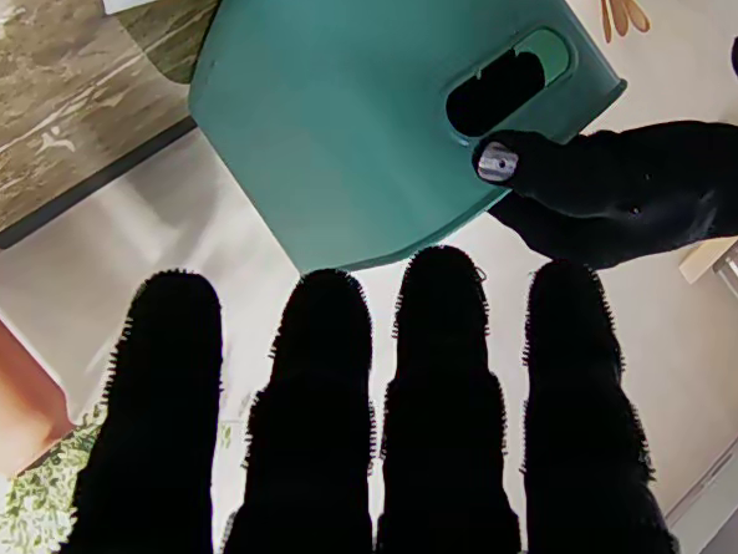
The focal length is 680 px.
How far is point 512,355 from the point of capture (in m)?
0.709

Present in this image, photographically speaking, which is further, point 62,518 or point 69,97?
point 62,518

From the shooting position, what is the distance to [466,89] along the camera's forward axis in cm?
29.6

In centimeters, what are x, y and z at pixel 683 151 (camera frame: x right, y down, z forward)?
(13.2, -5.3, 26.9)

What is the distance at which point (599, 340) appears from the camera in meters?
0.106

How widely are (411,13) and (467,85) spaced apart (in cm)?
4.0

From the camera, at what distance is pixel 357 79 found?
0.960 feet

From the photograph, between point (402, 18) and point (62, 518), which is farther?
point (62, 518)

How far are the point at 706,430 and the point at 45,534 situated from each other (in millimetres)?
665

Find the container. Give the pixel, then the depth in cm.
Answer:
(346, 85), 29.5 cm

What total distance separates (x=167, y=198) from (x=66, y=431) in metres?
0.207

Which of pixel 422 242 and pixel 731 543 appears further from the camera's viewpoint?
pixel 731 543

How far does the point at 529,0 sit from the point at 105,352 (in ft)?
1.473

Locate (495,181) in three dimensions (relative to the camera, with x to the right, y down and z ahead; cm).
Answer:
(5.2, -3.9, 27.0)

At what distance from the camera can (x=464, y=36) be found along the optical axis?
300mm

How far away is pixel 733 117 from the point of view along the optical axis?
2.553 ft

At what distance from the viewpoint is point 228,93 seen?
37.2cm

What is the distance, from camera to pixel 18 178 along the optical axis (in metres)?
0.413
